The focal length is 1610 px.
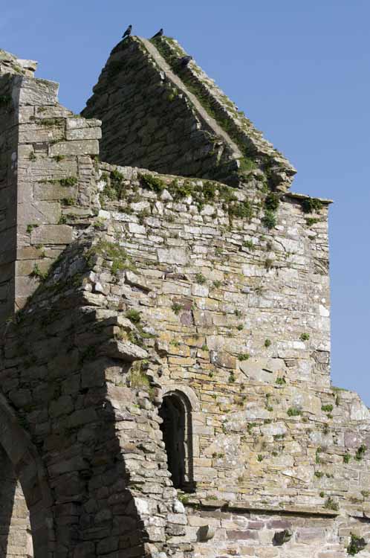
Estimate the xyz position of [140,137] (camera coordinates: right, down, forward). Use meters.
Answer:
(-0.63, -2.02, 23.03)

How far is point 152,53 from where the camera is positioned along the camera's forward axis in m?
23.7

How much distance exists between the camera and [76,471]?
16594mm

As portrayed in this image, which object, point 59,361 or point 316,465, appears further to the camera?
point 316,465

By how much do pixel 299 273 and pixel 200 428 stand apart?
9.28 ft

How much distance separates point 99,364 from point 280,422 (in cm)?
438

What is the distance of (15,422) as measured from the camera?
17.5 meters

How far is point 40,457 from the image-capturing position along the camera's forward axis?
17.2 metres

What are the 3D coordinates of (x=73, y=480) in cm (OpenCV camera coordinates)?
(-115, 208, 1661)

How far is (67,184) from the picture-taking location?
18.9 meters

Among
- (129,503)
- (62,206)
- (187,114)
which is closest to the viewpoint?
(129,503)

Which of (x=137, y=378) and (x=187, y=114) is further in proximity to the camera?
(x=187, y=114)

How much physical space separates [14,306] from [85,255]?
1.24 meters

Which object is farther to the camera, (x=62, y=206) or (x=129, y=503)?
(x=62, y=206)

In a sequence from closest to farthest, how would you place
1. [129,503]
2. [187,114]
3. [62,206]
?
[129,503]
[62,206]
[187,114]

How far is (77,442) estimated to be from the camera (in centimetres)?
1672

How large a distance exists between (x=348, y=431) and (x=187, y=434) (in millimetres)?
2679

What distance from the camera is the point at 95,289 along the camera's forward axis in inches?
678

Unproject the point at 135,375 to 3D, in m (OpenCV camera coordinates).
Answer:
(-0.52, 1.01, 16.89)

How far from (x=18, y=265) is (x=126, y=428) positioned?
3060 mm

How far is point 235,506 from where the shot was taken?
19.5 m

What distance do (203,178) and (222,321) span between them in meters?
2.45

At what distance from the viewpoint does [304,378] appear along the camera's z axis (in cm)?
2089
